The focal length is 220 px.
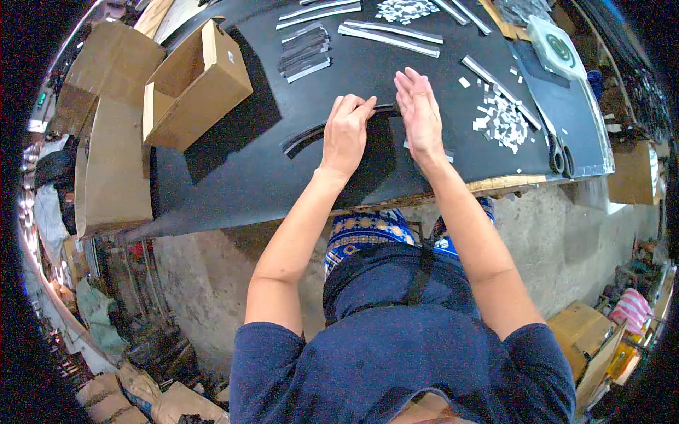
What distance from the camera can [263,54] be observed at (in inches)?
13.91

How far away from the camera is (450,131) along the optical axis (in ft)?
1.042

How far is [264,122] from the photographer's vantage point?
1.197 feet

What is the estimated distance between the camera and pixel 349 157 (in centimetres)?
29.7

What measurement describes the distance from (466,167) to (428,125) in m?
0.127

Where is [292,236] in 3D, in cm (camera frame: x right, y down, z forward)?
(-8.7, 4.0, 30.5)

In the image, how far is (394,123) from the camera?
1.081ft

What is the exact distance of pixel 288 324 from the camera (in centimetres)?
23.5

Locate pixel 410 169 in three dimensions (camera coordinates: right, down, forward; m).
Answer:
(0.094, -0.064, 0.336)

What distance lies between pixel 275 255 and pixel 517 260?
131.0cm

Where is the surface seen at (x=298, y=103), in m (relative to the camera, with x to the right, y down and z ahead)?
(-0.097, -0.194, 0.355)

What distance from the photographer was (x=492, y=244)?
257mm

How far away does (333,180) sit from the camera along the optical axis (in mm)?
302

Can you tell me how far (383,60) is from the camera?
1.073 feet
